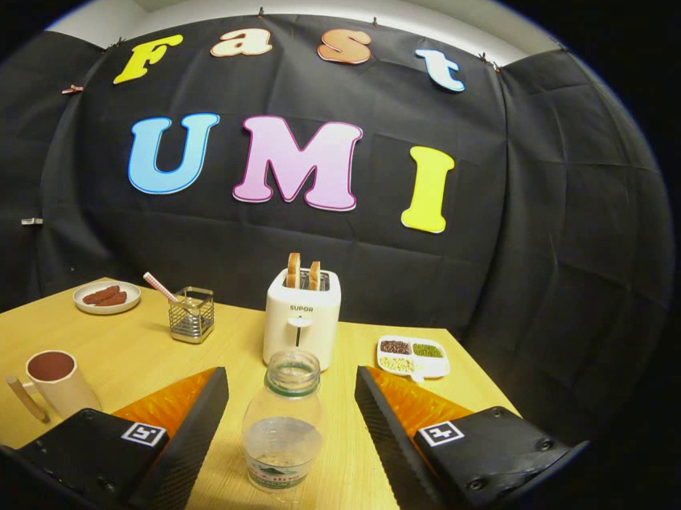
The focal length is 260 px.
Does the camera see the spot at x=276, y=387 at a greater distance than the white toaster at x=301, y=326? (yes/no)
No
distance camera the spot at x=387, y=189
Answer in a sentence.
The distance from the camera to the spot at x=387, y=189 comes out to 29.2 inches.
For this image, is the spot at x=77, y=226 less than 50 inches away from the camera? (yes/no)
Yes
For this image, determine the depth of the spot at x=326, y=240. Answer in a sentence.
The distance from the camera to the spot at x=326, y=240 is 29.0 inches.
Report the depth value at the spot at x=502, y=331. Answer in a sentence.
The depth of the spot at x=502, y=331 is 30.8 inches.
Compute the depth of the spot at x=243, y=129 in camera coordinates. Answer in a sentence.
The camera is separated from the spot at x=243, y=129 by 26.0 inches.
